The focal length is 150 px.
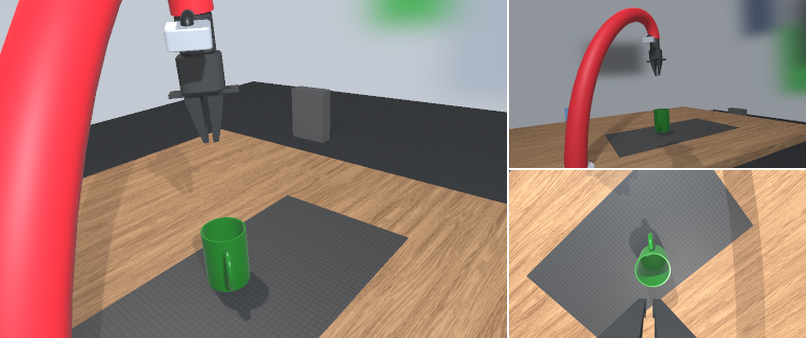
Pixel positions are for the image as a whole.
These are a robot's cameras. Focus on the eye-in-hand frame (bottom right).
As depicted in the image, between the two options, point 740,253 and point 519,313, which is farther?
point 519,313

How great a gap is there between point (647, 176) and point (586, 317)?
439 millimetres

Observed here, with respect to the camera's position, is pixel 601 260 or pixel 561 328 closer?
pixel 601 260

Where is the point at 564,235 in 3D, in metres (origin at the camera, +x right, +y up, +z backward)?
(-0.247, 0.049, -0.404)

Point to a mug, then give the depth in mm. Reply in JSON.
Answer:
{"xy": [652, 265], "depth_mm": 420}

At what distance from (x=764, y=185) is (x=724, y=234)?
152 mm

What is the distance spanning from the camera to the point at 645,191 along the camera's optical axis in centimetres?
38.0

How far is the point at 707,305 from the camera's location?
17.93 inches

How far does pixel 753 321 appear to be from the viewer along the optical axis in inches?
18.45

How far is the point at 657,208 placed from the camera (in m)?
0.390

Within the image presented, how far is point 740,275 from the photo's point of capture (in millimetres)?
434

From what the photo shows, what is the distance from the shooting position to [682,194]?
382 mm

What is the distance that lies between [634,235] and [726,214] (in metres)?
0.247

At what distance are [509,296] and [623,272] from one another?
0.344 meters

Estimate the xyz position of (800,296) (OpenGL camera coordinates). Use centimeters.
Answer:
(42.6, -12.7, -45.1)

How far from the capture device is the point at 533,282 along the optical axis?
43.3 cm

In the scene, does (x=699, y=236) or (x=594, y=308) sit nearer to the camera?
(x=699, y=236)

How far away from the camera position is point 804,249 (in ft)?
1.372
